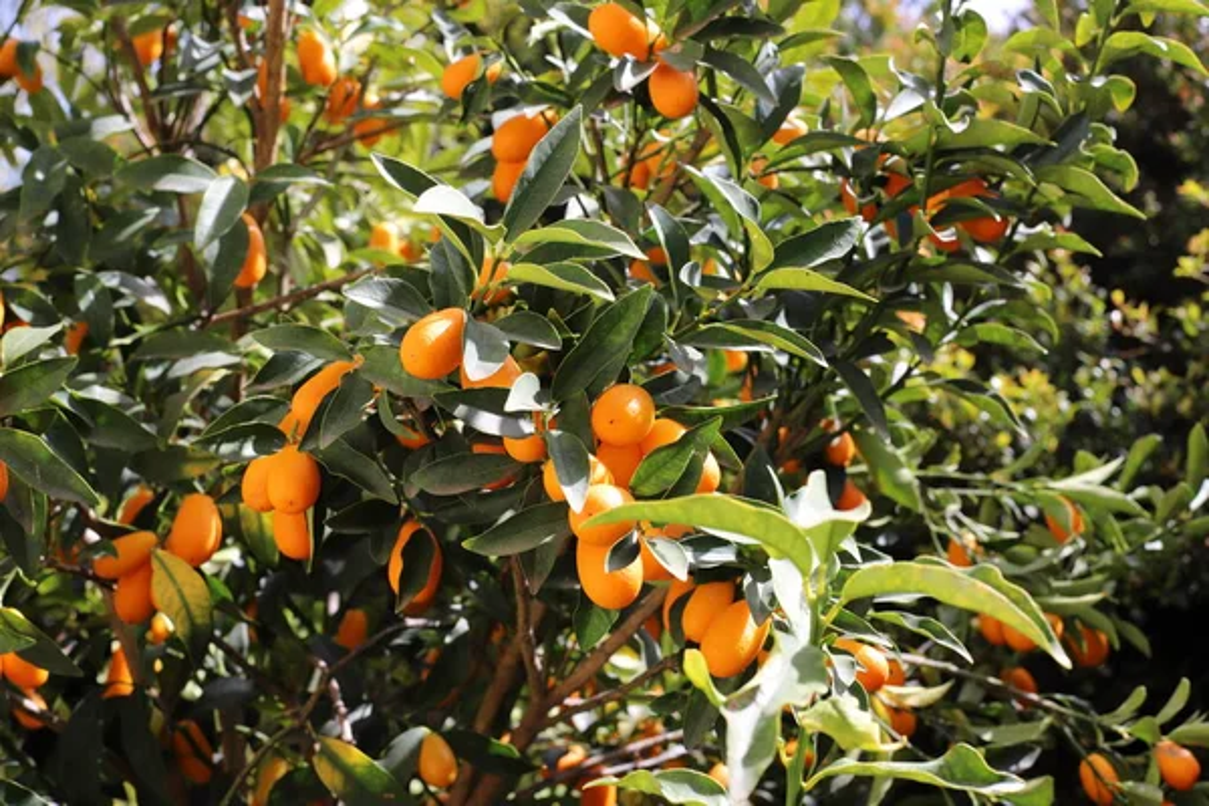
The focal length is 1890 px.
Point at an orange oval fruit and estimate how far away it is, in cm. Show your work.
Position in the image: (397, 565)
Endpoints: (406, 522), (424, 607)
Span in the image = sqrt((424 - 406)^2 + (607 - 522)^2) = 87 px
Physical span ≈ 4.1 cm
Depth = focal length * physical span / span in the image = 1890 * 4.1 / 87 = 89.1 cm
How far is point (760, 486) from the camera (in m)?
0.773
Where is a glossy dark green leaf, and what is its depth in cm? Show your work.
Position in the image: (545, 174)
Endpoints: (508, 236), (581, 109)
Span in the image = sqrt((581 - 508)^2 + (236 - 109)^2) = 146 px
Physical span ≈ 5.7 cm
Depth = focal length * physical span / span in the image = 1890 * 5.7 / 146 = 73.8 cm
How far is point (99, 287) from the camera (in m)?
0.949
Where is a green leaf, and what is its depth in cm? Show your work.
Position in the image: (722, 522)
Endpoints: (589, 520), (809, 541)
Span in the image = sqrt((809 - 589)^2 + (541 - 520)^2) = 221 px
Physical span ≈ 7.2 cm
Depth = focal length * physical span / span in the image = 1890 * 7.2 / 221 = 61.6 cm
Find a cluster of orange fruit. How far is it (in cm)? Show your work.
Position in the image: (293, 468)
Endpoints: (279, 549), (333, 361)
Span in the image = sqrt((333 - 279)^2 + (549 - 361)^2) = 196 px
Physical span ≈ 8.1 cm
Depth = focal length * physical span / span in the image = 1890 * 8.1 / 196 = 78.1 cm
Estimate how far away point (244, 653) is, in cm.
102.4
